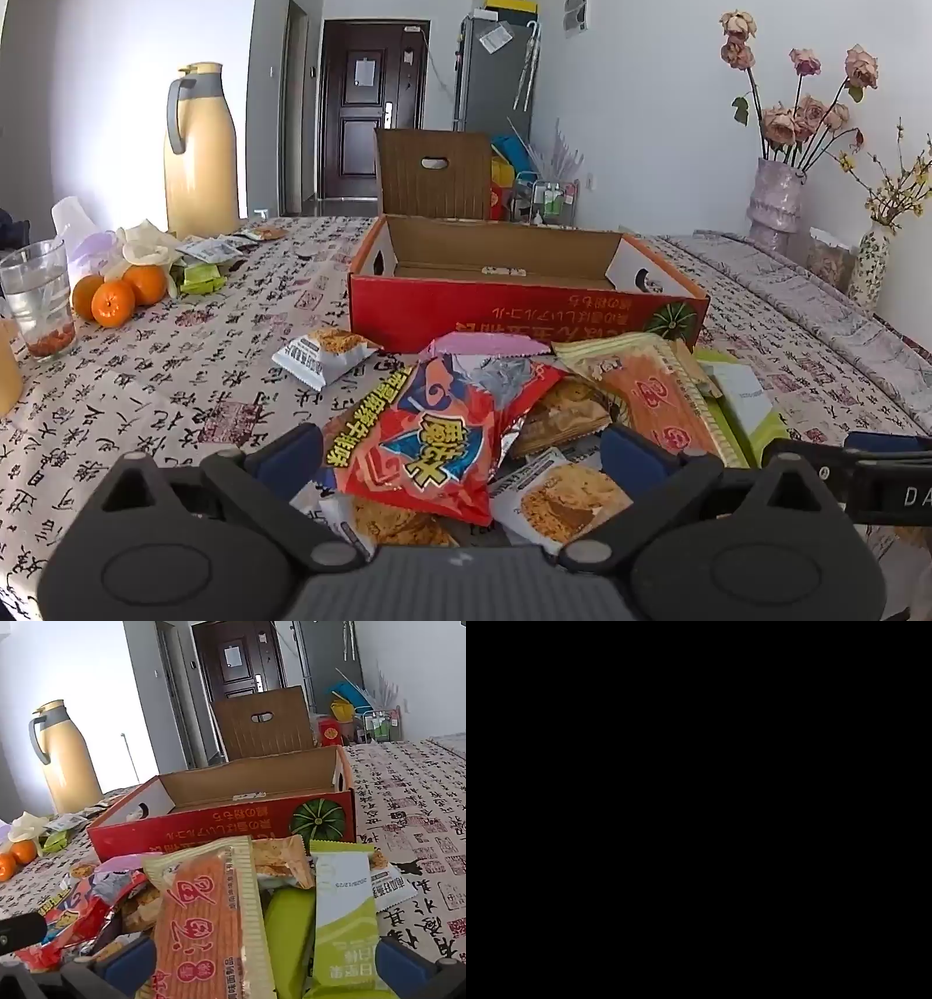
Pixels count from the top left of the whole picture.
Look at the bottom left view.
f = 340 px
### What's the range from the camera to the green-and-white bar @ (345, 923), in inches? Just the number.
8.1

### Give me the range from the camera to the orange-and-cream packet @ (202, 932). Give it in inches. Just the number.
8.3

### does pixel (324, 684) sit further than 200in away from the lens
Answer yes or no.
no

